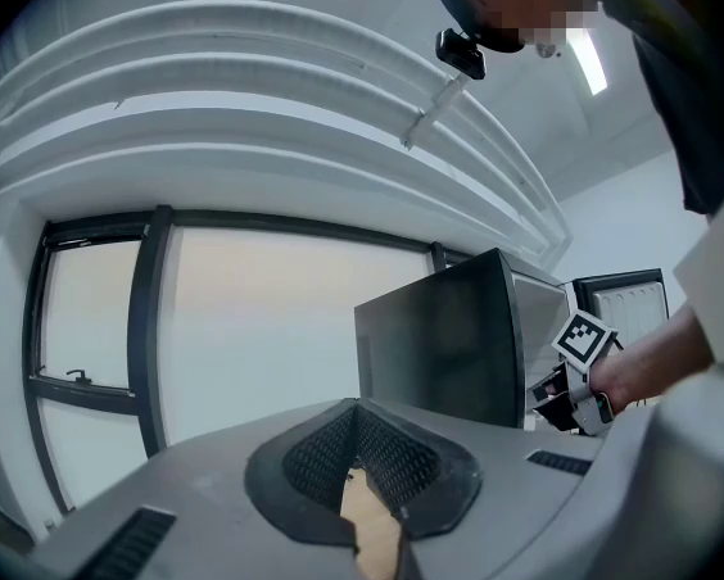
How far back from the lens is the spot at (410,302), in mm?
286 millimetres
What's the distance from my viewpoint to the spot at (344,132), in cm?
73.3 centimetres
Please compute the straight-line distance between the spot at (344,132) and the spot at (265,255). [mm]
673 millimetres
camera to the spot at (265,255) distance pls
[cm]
87.1 centimetres
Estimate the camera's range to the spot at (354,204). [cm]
91.8 centimetres
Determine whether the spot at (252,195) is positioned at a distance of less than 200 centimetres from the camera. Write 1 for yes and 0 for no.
1
